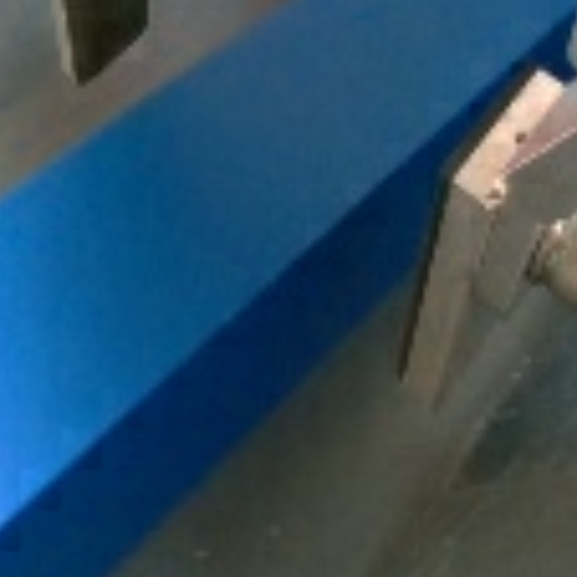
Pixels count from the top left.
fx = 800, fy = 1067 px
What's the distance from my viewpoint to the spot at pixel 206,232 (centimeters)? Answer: 13.1 cm
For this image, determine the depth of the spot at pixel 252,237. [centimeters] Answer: 13.3 cm
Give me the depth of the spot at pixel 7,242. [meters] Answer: 0.124 m
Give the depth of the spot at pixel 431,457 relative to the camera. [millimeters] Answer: 162 mm
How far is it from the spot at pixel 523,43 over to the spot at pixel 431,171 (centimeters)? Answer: 2.9 cm
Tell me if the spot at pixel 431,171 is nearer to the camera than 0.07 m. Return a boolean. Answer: False
